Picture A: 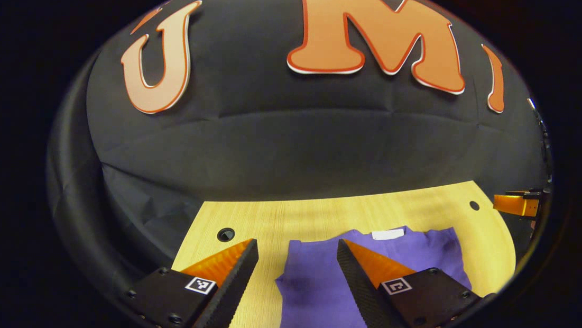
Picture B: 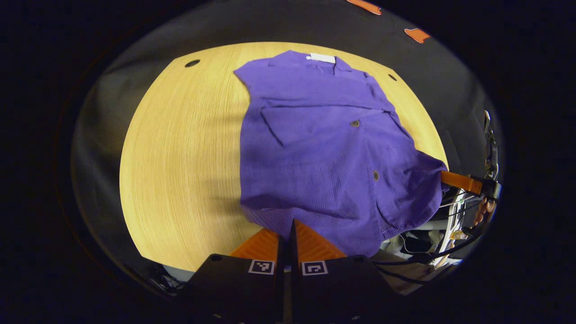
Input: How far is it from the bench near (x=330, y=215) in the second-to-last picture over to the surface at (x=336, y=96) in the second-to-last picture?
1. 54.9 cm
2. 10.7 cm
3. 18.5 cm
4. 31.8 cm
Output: 4.
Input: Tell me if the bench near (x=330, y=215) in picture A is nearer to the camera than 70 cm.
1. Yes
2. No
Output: 1.
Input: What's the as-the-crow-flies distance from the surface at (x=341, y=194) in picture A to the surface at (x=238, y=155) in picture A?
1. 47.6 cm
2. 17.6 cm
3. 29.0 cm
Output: 3.
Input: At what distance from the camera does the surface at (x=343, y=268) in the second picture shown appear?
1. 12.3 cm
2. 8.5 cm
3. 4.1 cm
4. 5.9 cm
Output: 4.
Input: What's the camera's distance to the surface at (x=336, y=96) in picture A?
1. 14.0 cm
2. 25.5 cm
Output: 2.
